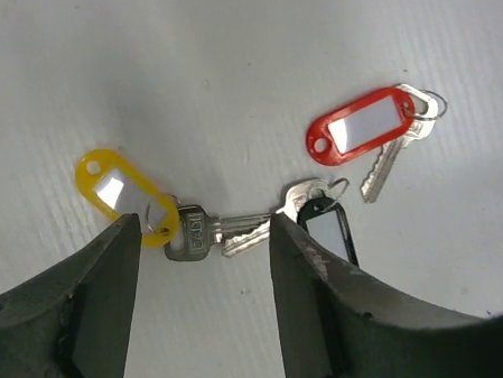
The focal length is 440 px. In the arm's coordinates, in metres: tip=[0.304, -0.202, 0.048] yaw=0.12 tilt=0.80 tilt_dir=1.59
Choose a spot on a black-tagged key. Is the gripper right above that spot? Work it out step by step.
Black-tagged key: at (327, 230)
Where the gripper would land: (195, 206)
Gap right in the picture ≈ 0.056 m
Gap up in the picture ≈ -0.012 m
Picture right, in the arm's axes = (cos(yaw), sin(yaw)) = (cos(0.12), sin(0.12)) = (0.993, 0.120)
Picture up, in the arm's axes = (-sin(yaw), cos(yaw)) = (-0.120, 0.993)
Move = gap right * picture right + gap up * picture up = 0.056 * (0.993, 0.120) + (-0.012) * (-0.120, 0.993) = (0.057, -0.005) m
New position = tip + move = (0.304, -0.202) + (0.057, -0.005) = (0.361, -0.207) m
Distance to move = sqrt(0.057^2 + (-0.005)^2) = 0.057 m
Lined up (within 0.02 m)? 0.057 >= 0.02, so no
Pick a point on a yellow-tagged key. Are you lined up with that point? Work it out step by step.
Yellow-tagged key: at (131, 195)
Where the gripper would land: (195, 206)
Gap right in the picture ≈ -0.027 m
Gap up in the picture ≈ 0.005 m
Picture right, in the arm's axes = (cos(yaw), sin(yaw)) = (cos(0.12), sin(0.12)) = (0.993, 0.120)
Picture up, in the arm's axes = (-sin(yaw), cos(yaw)) = (-0.120, 0.993)
Move = gap right * picture right + gap up * picture up = -0.027 * (0.993, 0.120) + 0.005 * (-0.120, 0.993) = (-0.027, 0.002) m
New position = tip + move = (0.304, -0.202) + (-0.027, 0.002) = (0.277, -0.200) m
Distance to move = sqrt((-0.027)^2 + 0.002^2) = 0.027 m
Lined up (within 0.02 m)? 0.027 >= 0.02, so no
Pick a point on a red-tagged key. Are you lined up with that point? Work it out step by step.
Red-tagged key: at (366, 123)
Where the gripper would land: (195, 206)
Gap right in the picture ≈ 0.073 m
Gap up in the picture ≈ 0.034 m
Picture right, in the arm's axes = (cos(yaw), sin(yaw)) = (cos(0.12), sin(0.12)) = (0.993, 0.120)
Picture up, in the arm's axes = (-sin(yaw), cos(yaw)) = (-0.120, 0.993)
Move = gap right * picture right + gap up * picture up = 0.073 * (0.993, 0.120) + 0.034 * (-0.120, 0.993) = (0.068, 0.043) m
New position = tip + move = (0.304, -0.202) + (0.068, 0.043) = (0.372, -0.159) m
Distance to move = sqrt(0.068^2 + 0.043^2) = 0.080 m
Lined up (within 0.02 m)? 0.080 >= 0.02, so no
